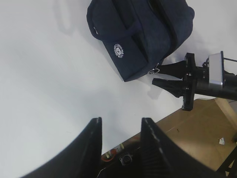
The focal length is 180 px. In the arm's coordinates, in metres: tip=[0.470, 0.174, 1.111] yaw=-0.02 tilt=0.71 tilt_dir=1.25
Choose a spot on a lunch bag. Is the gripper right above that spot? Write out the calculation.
Lunch bag: pixel (140, 33)
Going straight down, the gripper lands at: (84, 138)
Gap right in the image: about 0.072 m
Gap up in the image: about 0.175 m
Image right, in the arm's axes = (cos(yaw), sin(yaw)) = (cos(-0.02), sin(-0.02)) = (1.000, -0.020)
Image up, in the arm's axes = (-sin(yaw), cos(yaw)) = (0.020, 1.000)
Move = gap right * image right + gap up * image up = 0.072 * (1.000, -0.020) + 0.175 * (0.020, 1.000) = (0.075, 0.174) m
Goal = tip + move = (0.470, 0.174) + (0.075, 0.174) = (0.545, 0.348) m
Distance to move = sqrt(0.075^2 + 0.174^2) = 0.189 m
Lined up (within 0.02 m)? 0.189 >= 0.02, so no
